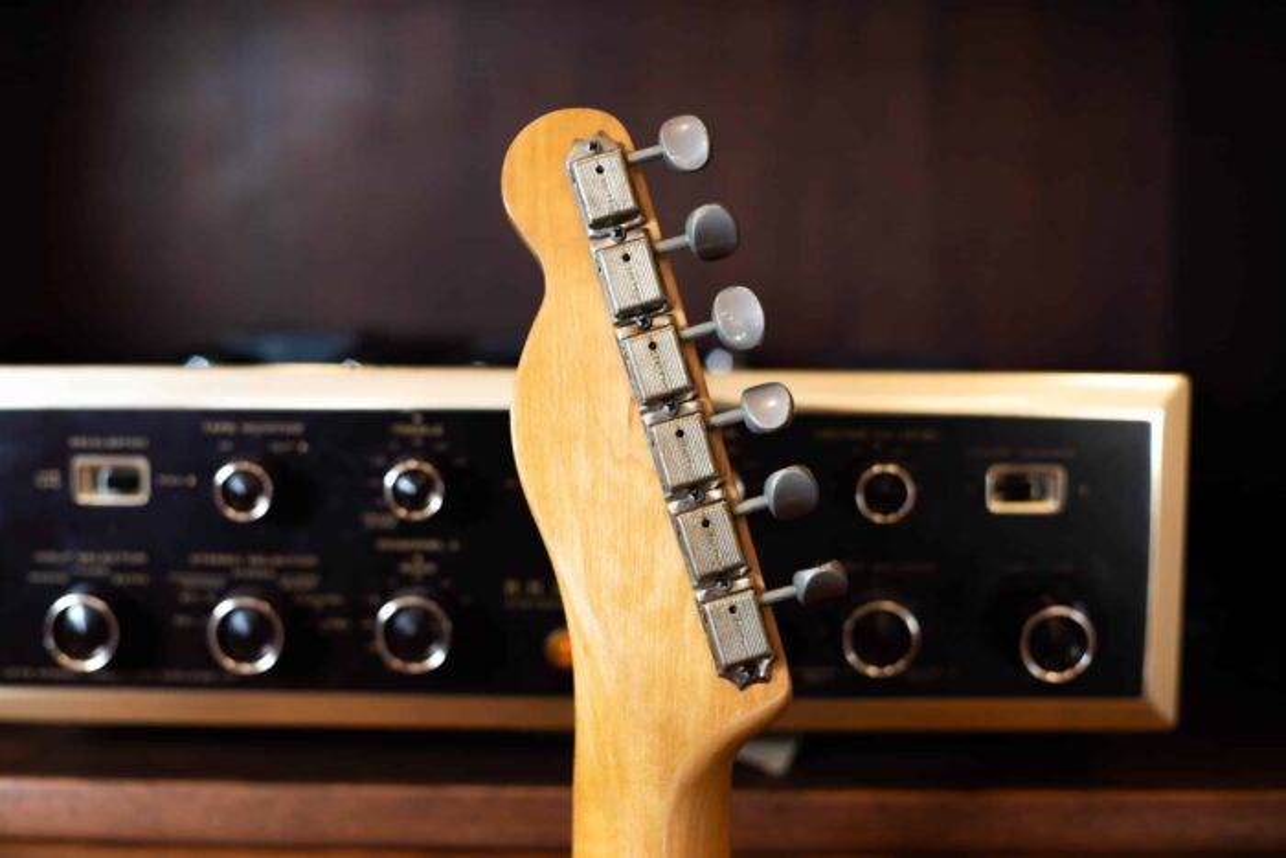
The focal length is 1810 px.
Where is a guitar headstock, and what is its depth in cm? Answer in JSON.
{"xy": [645, 441], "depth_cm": 50.3}
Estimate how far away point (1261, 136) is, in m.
0.78
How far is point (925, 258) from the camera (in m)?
0.79
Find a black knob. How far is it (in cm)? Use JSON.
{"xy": [880, 638], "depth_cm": 59.8}
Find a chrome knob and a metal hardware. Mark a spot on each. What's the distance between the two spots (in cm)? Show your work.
Chrome knob: at (81, 632), depth ≈ 59.9 cm
Metal hardware: at (676, 381), depth ≈ 49.9 cm
Difference in the image plane ≈ 21.1 cm
Depth difference = 59.9 - 49.9 = 10.0 cm
Straight-line distance = √(difference in the image plane² + depth difference²) = √(21.1² + 10.0²) = 23.3 cm
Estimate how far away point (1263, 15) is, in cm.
78.0
